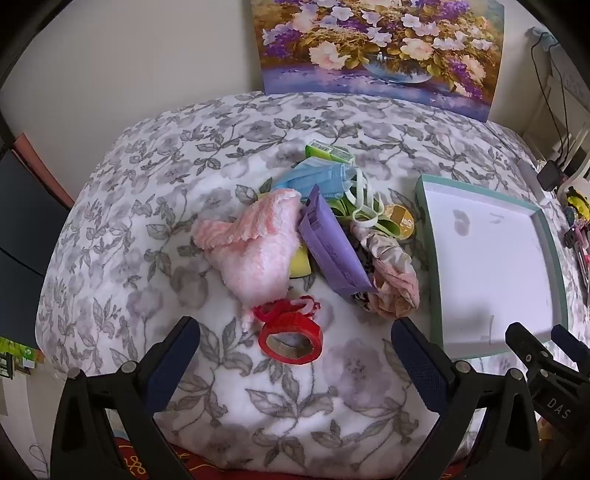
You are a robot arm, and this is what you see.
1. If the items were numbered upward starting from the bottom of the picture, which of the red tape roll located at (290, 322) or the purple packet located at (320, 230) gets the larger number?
the purple packet
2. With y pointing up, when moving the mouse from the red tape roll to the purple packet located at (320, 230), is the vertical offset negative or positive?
positive
